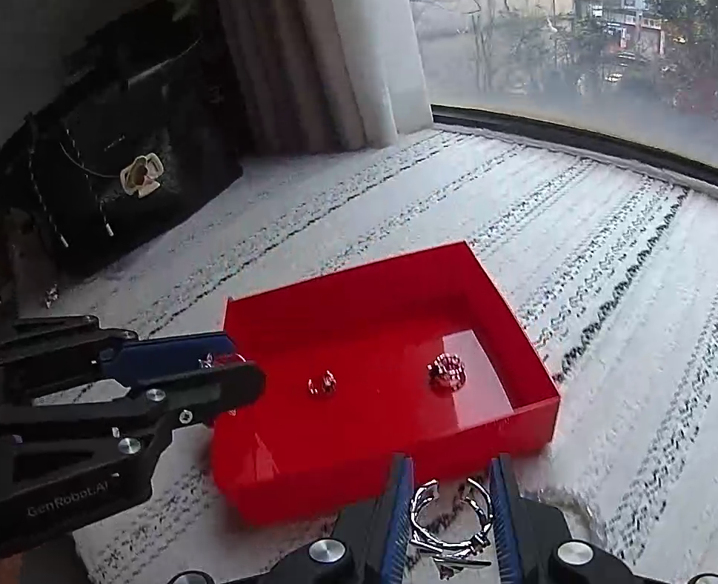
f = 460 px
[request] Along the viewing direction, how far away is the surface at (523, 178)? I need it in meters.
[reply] 0.559 meters
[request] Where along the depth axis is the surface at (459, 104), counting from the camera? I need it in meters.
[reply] 0.762 meters
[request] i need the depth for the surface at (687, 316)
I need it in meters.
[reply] 0.313 meters
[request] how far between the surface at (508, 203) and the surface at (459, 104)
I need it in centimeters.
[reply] 34.5 centimeters
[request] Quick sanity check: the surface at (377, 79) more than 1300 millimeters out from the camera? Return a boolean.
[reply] false
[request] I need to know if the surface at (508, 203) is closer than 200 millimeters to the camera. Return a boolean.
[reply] false
